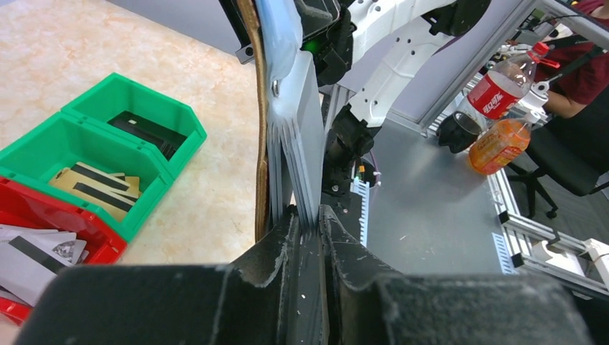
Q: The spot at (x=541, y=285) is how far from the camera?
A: 3.2 cm.
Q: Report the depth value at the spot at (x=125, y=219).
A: 41.9 cm.
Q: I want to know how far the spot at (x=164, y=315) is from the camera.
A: Estimated at 3.4 cm.
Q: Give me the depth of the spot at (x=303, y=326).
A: Depth: 46.2 cm.
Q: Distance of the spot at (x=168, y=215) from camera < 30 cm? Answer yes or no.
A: no
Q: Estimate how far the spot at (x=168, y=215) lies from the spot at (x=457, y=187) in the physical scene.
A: I get 70.4 cm.
